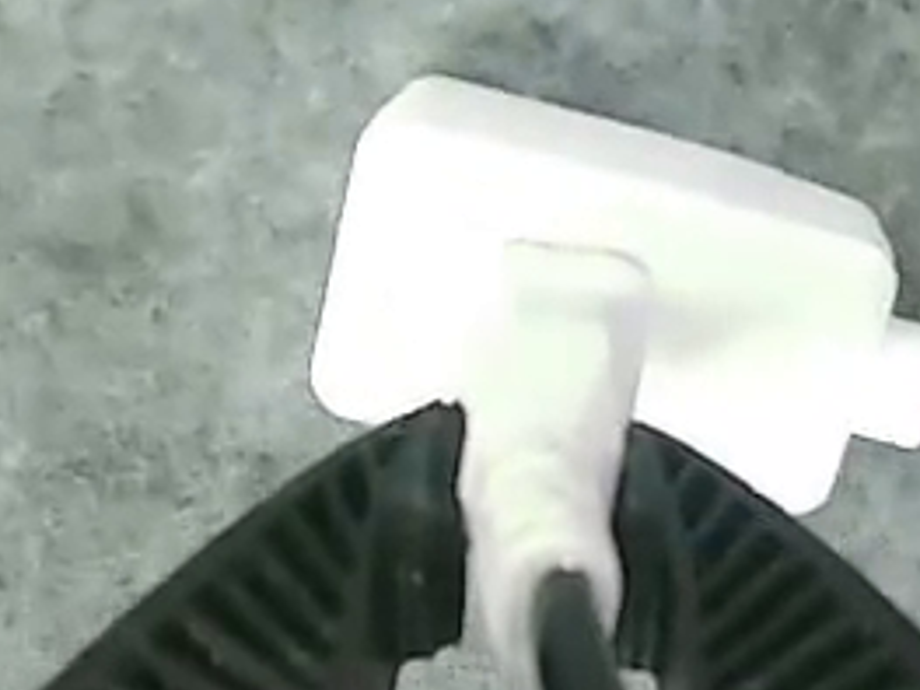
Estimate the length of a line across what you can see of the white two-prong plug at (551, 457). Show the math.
Actual size ≈ 1.3 cm
Opposite edges: (464, 449), (620, 464)
Apparent size = √((620 - 464)² + (464 - 449)²) = 157 px
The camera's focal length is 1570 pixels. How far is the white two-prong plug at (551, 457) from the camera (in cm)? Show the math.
Depth = focal length × actual size / apparent size = 1570 × 1.3 / 157 = 13.0 cm
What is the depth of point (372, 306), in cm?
15.0
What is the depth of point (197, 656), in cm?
9.9
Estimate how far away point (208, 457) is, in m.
0.168
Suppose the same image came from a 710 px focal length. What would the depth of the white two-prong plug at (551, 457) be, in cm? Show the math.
Depth = focal length × actual size / apparent size = 710 × 1.3 / 157 = 5.9 cm
